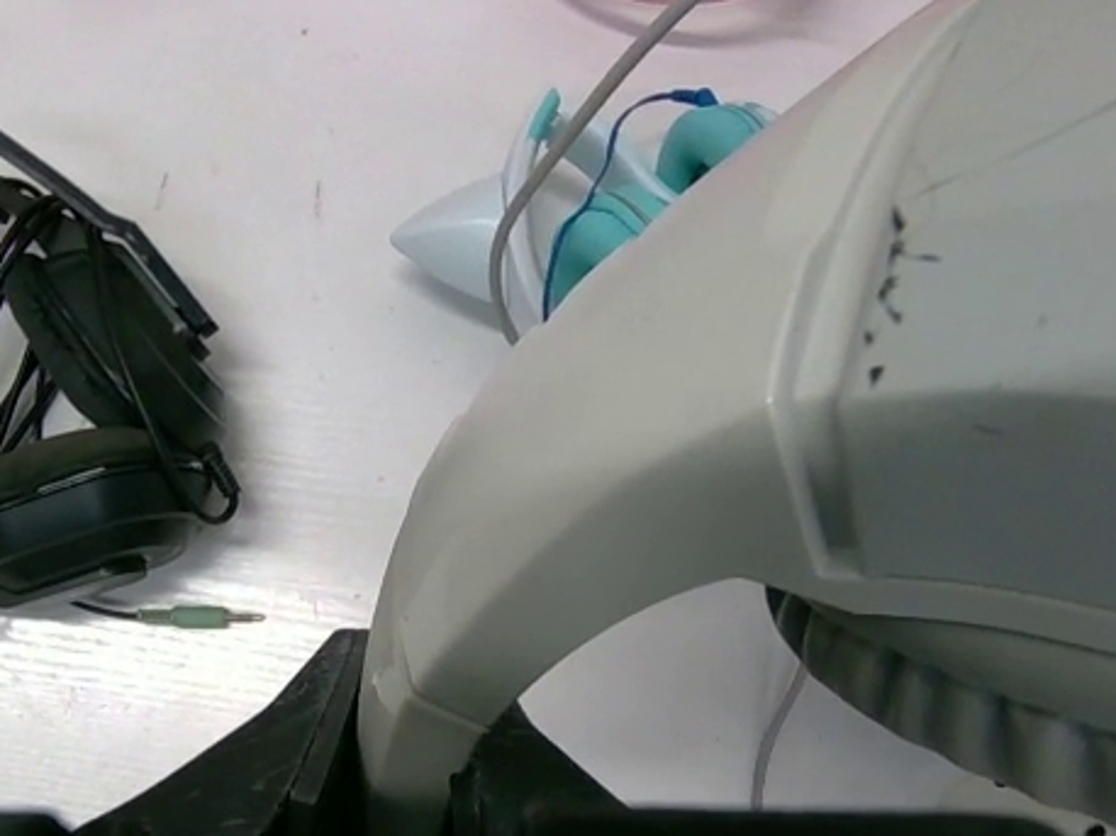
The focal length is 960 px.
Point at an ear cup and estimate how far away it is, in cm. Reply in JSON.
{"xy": [615, 218], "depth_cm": 34.1}
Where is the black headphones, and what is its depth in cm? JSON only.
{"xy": [69, 515], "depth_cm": 30.7}
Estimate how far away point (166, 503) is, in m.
0.320
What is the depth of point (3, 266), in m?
0.328
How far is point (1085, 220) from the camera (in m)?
0.055
